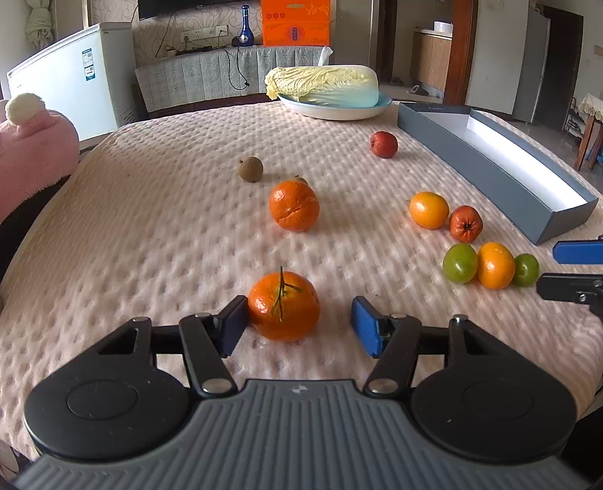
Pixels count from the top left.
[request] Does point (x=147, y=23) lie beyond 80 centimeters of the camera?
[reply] Yes.
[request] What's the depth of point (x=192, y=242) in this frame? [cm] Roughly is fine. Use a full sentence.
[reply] The distance from the camera to point (x=192, y=242) is 21 centimeters.
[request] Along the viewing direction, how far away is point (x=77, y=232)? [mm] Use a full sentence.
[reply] From where the picture was taken, point (x=77, y=232) is about 222 millimeters away.
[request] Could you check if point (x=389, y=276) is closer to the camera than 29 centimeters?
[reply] Yes.
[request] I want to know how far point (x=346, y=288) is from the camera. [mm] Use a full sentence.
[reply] Point (x=346, y=288) appears at a camera distance of 182 millimeters.
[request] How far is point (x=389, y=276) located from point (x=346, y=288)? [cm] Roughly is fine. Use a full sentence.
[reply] Between point (x=389, y=276) and point (x=346, y=288), the distance is 3 centimeters.
